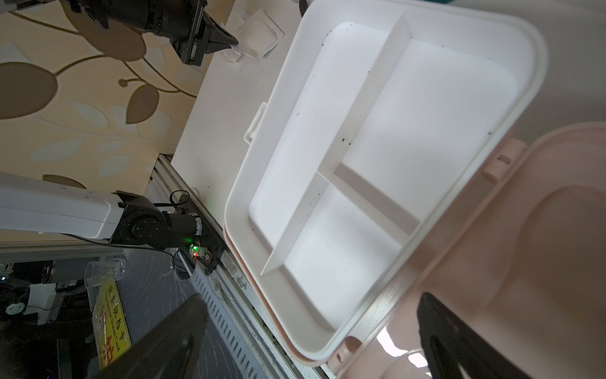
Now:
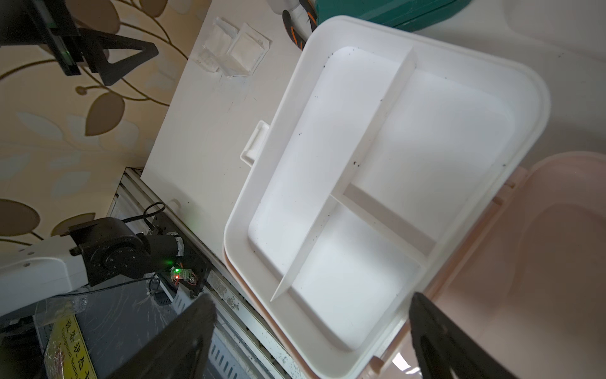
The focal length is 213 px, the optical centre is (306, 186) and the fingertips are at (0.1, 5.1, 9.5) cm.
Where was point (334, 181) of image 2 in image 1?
[321, 157]
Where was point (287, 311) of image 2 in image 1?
[276, 287]
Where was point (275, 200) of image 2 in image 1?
[274, 179]
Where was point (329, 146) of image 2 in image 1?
[322, 125]
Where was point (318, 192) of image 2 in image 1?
[307, 169]
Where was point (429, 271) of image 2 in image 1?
[406, 249]
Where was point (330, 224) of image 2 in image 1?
[321, 203]
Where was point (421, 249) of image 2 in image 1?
[404, 229]
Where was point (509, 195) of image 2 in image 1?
[504, 172]
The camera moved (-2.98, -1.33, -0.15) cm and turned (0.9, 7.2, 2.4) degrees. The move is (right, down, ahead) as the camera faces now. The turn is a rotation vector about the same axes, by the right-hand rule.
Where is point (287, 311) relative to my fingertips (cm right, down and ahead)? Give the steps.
Same point in image 1: (276, 287)
Lens distortion: small
With the camera's turn undone = (276, 287) rotated by (-0.9, -7.2, -2.4) degrees = (252, 296)
Disparity in x = 252 − 287 = -35 px
Pixels from centre = 252 − 306 = -54 px
Depth = (focal length × move right − pixels from centre × move ahead) / disparity = (213 × (-2.98) − (-54) × (-0.15)) / (-35) = (-634.74 − 8.1) / (-35) = -642.84 / (-35) = 18.4 cm
Right of the camera ≈ -1.7 cm
Down from the camera ≈ 10.2 cm
Offset = (right, down, depth) − fingertips = (-1.7, 10.2, 18.4) − (0.1, 5.1, 9.5) = (-1.8, 5.1, 8.9) cm
Between the fingers? no
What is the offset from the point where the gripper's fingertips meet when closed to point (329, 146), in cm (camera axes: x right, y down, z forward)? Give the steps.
Same point in image 1: (322, 125)
Lens distortion: small
With the camera's turn undone = (322, 125) rotated by (-0.9, -7.2, -2.4) degrees = (293, 129)
Disparity in x = 293 − 329 = -36 px
Pixels from centre = 293 − 306 = -13 px
Depth = (focal length × move right − pixels from centre × move ahead) / disparity = (213 × (-2.98) − (-13) × (-0.15)) / (-36) = (-634.74 − 1.95) / (-36) = -636.69 / (-36) = 17.7 cm
Right of the camera ≈ 1.9 cm
Down from the camera ≈ -3.1 cm
Offset = (right, down, depth) − fingertips = (1.9, -3.1, 17.7) − (0.1, 5.1, 9.5) = (1.8, -8.2, 8.2) cm
Between the fingers? no
